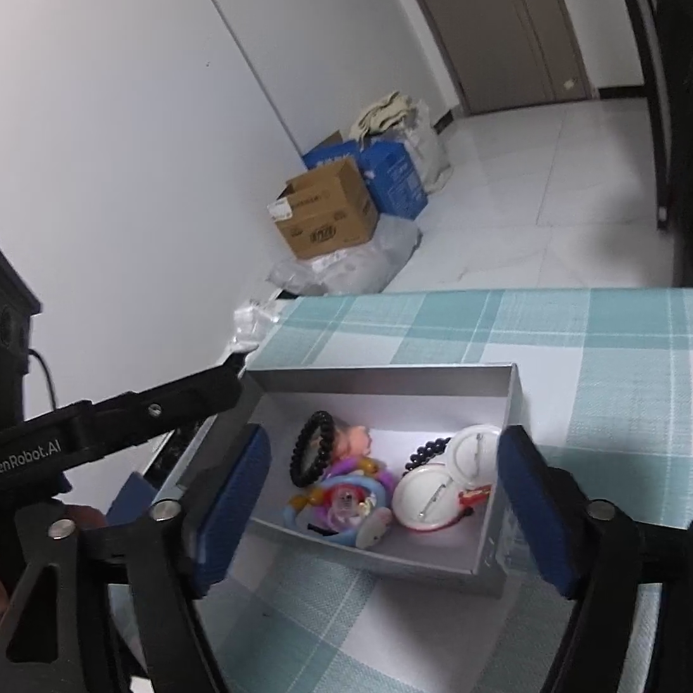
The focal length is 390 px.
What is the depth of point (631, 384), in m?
0.20
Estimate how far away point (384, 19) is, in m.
1.60
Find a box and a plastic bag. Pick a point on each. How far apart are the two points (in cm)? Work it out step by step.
Box: at (324, 212), depth ≈ 108.0 cm
Plastic bag: at (362, 269), depth ≈ 107.4 cm
Gap across the image ≈ 20.4 cm
Depth gap = 108.0 - 107.4 = 0.6 cm
Total distance = sqrt(gap across the image^2 + depth gap^2) = sqrt(20.4^2 + 0.6^2) = 20.4 cm
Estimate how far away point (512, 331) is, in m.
0.27
